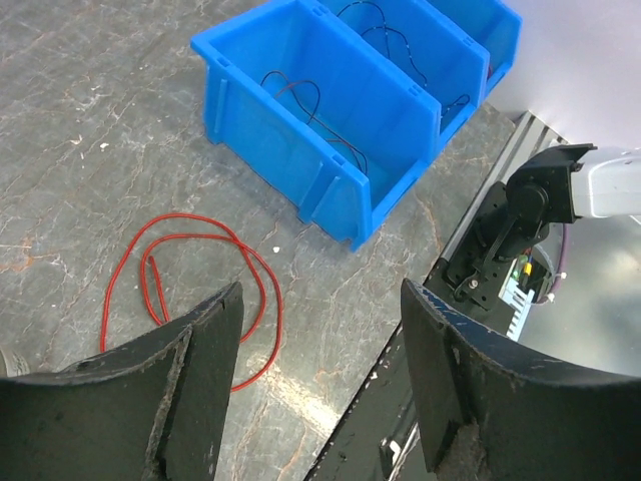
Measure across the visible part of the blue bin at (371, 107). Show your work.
Physical span ≈ 25.0 cm
Edges: (211, 28), (406, 191)
Span in pixels = √((406 − 211)² + (191 − 28)²) = 254 px
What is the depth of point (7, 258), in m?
0.324
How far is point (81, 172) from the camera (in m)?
0.374
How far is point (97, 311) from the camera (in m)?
0.329
